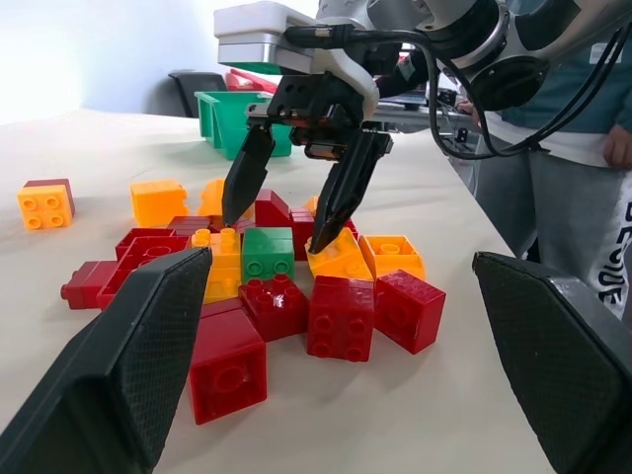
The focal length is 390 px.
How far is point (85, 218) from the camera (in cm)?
32.6
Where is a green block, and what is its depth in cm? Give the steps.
Pixel: (269, 246)
Edge pixels: (242, 256), (293, 256)
Size in pixels = 293 − 242 = 51 px
True size ≈ 2.8 cm
Distance from the camera = focal length × true size / size in pixels = 390 × 2.8 / 51 = 21.4 cm
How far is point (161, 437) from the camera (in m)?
0.071
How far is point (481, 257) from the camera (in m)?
0.101
